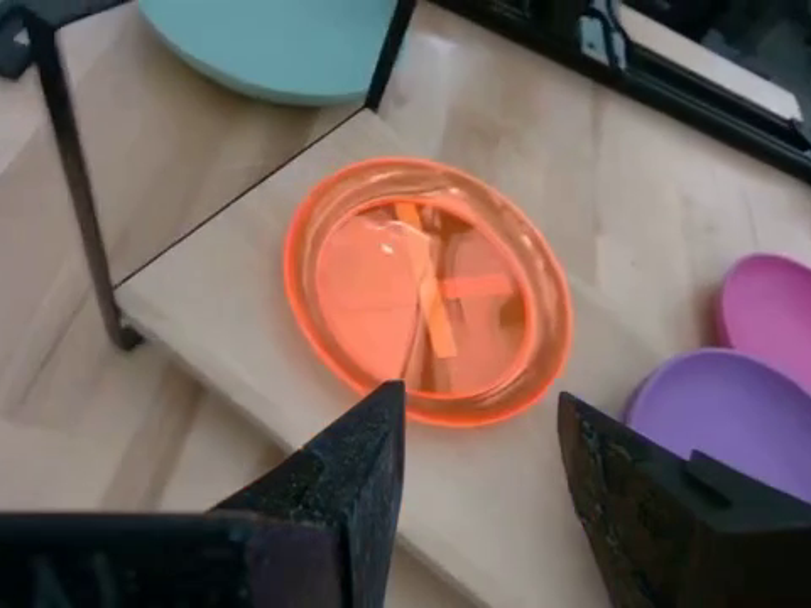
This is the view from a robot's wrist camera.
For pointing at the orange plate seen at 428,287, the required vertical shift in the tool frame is down.
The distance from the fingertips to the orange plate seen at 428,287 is 186 mm.
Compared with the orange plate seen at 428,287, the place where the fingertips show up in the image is lower.
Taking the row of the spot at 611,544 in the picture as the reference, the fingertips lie above it.
